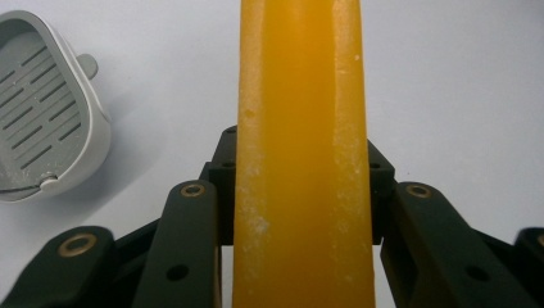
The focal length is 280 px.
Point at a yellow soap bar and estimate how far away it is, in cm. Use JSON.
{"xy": [303, 230], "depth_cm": 6.8}
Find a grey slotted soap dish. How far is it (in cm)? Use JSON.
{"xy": [55, 134], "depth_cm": 18.0}
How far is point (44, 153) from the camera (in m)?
0.18
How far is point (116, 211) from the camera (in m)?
0.20
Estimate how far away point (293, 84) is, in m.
0.07
